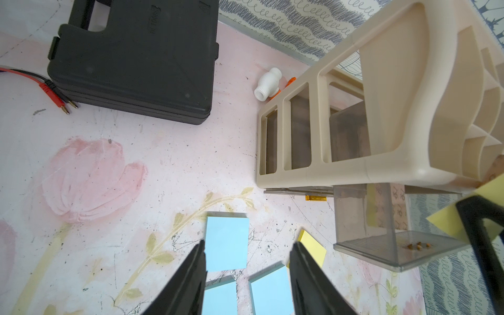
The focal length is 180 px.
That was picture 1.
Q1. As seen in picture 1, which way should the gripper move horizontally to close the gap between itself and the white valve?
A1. right

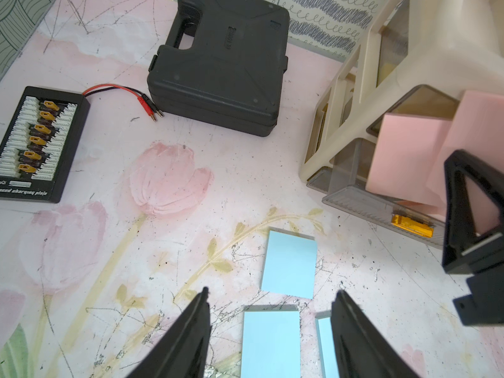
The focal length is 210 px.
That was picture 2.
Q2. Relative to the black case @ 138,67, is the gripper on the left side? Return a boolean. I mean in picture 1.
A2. false

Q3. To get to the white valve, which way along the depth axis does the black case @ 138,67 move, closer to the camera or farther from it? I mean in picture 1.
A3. farther

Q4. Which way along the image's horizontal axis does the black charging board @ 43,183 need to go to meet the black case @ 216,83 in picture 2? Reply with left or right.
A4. right

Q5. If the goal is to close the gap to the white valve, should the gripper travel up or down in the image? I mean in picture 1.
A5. up

